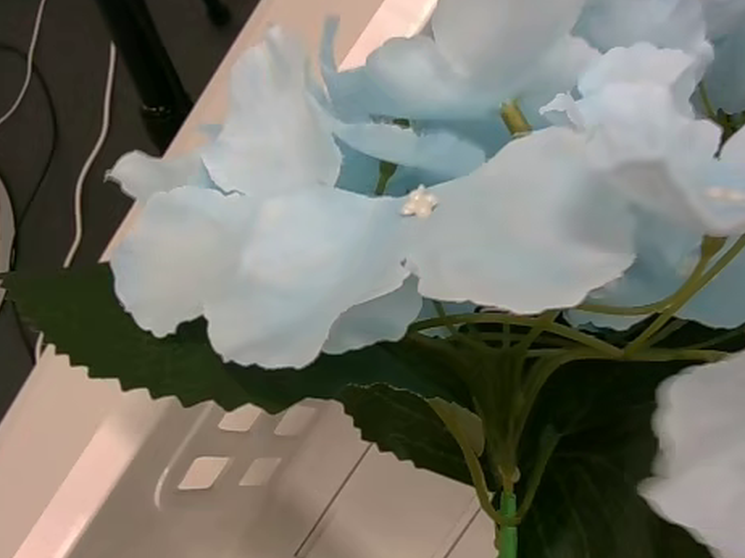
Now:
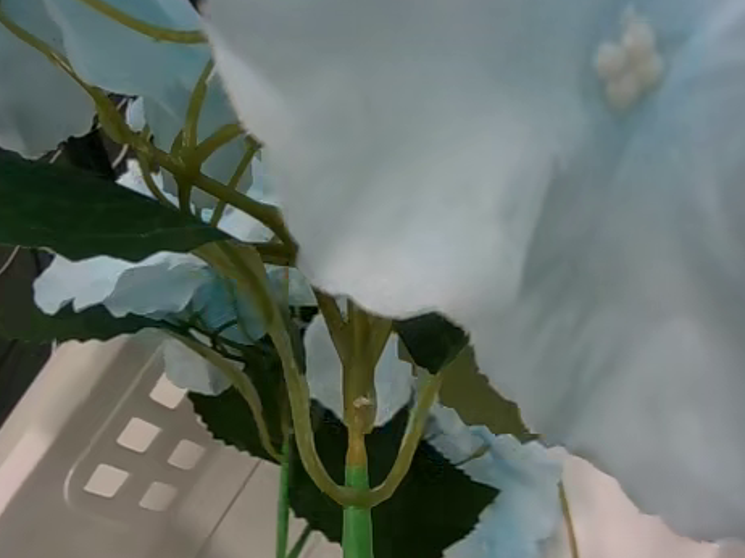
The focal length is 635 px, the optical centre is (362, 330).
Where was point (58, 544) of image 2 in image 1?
[147, 551]
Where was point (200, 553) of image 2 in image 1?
[312, 535]
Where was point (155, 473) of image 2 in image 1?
[258, 449]
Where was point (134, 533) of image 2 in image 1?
[232, 514]
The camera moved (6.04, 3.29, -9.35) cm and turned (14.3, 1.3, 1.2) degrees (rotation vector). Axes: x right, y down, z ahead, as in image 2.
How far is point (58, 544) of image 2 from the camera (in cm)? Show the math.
Same point in image 1: (147, 551)
Lens distortion: small
Corrected for the turn = (147, 551) rotated by (-14.3, -1.3, -1.2) degrees = (108, 759)
Shift in y = 759 - 544 = 215 px
Pixels from centre = 759 - 330 = 429 px
Depth = (focal length * move down - pixels from centre * move ahead) / shift = (635 * 3.29 - 429 * (-9.35)) / 215 = (2089.15 - (-4011.15)) / 215 = 6100.3 / 215 = 28.4 cm
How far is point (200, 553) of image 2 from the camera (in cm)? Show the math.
Same point in image 1: (312, 535)
Lens distortion: small
Corrected for the turn = (312, 535) rotated by (-14.3, -1.3, -1.2) degrees = (297, 732)
Shift in y = 732 - 553 = 179 px
Pixels from centre = 732 - 330 = 402 px
Depth = (focal length * move down - pixels from centre * move ahead) / shift = (635 * 3.29 - 402 * (-9.35)) / 179 = (2089.15 - (-3758.7)) / 179 = 5847.85 / 179 = 32.7 cm
